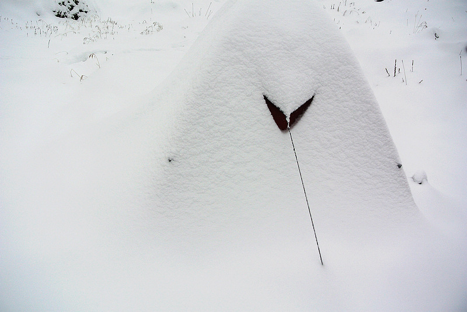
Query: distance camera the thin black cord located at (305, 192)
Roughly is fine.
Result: approximately 5 ft
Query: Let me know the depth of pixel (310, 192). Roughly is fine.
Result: approximately 5 ft
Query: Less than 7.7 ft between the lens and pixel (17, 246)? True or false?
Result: true
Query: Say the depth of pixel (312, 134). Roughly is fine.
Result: approximately 5 ft
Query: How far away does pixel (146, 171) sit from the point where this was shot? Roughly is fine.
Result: approximately 5 ft
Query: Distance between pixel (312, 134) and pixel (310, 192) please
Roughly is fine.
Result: approximately 1 ft
